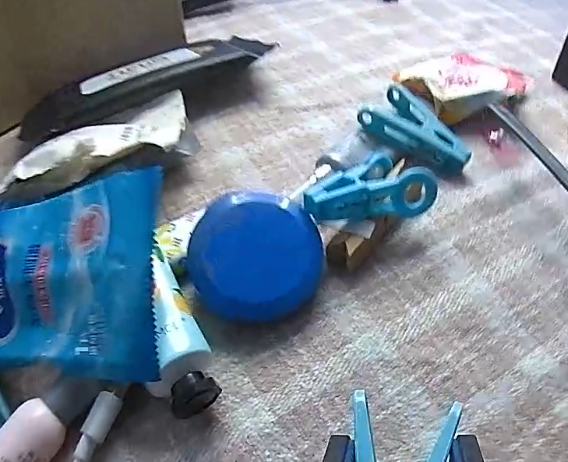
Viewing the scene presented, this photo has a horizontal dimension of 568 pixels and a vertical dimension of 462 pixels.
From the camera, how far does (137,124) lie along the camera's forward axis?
0.230 m

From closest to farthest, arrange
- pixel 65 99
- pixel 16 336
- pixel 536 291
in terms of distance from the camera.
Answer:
1. pixel 16 336
2. pixel 536 291
3. pixel 65 99

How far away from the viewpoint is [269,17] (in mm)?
344

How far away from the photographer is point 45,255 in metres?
0.152

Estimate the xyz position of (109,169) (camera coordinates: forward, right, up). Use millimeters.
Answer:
(189, -73, 27)

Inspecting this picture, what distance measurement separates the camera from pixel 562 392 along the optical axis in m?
0.142

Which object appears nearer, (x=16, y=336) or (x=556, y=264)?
(x=16, y=336)

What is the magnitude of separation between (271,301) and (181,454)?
5.9cm

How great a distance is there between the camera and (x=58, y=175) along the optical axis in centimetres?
18.1

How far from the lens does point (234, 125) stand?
9.83 inches

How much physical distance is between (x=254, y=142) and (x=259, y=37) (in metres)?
0.122

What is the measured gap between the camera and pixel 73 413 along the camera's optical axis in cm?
14.3

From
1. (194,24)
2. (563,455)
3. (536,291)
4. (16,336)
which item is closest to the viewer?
(563,455)

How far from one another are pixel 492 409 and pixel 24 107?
0.311 m

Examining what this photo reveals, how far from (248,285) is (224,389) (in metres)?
0.036

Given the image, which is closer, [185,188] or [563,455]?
[563,455]

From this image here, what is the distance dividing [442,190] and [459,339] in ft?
0.254

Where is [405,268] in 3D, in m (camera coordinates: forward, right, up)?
(0.183, 0.047, -0.014)

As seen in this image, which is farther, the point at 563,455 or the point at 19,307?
the point at 19,307

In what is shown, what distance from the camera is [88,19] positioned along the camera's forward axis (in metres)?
0.268

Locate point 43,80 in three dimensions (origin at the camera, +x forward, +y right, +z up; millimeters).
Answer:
(273, -159, 101)

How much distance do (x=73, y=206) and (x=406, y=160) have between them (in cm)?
14.5

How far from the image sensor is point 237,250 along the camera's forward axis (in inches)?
6.63
